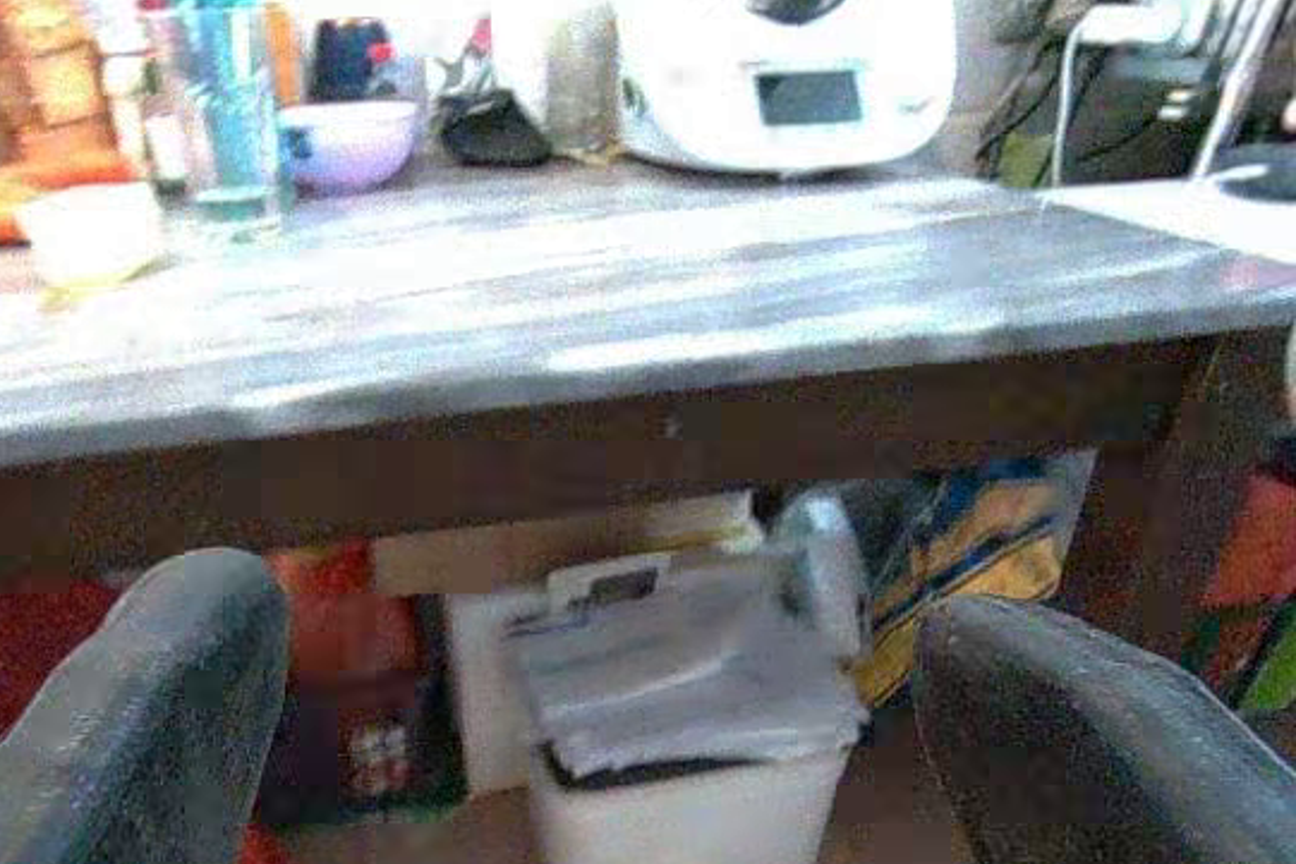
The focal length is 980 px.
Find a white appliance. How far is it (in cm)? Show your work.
Pixel: (786, 77)
Endpoints: (619, 77), (954, 77)
Apparent size = 954 - 619 = 335 px
Physical size: about 28.3 cm
Depth = focal length * physical size / apparent size = 980 * 28.3 / 335 = 82.8 cm
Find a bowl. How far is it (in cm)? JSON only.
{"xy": [350, 147], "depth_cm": 81.7}
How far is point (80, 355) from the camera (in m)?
0.485
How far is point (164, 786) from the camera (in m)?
0.070
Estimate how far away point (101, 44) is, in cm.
85.2
